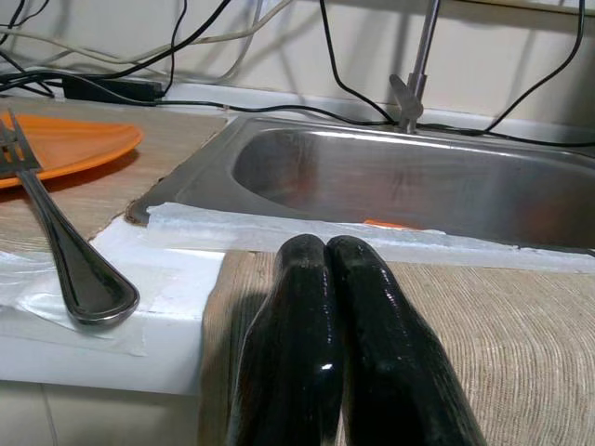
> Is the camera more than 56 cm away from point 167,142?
No.
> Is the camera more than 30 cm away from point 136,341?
No.
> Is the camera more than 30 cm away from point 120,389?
No.
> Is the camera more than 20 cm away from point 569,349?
No.
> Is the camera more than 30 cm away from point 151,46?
Yes.
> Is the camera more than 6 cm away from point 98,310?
Yes.
